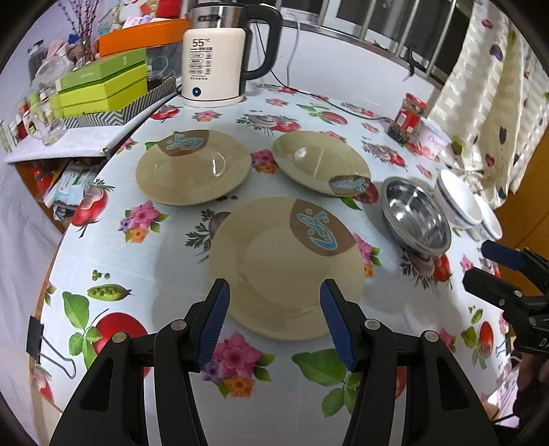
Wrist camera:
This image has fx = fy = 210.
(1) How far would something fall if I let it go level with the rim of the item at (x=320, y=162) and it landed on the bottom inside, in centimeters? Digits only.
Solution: 1.5
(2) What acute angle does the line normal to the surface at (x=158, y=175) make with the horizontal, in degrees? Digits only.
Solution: 74
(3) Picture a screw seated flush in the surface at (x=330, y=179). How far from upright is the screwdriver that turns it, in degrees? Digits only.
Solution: 18
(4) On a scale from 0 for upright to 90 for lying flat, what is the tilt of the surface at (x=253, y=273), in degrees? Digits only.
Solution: 88
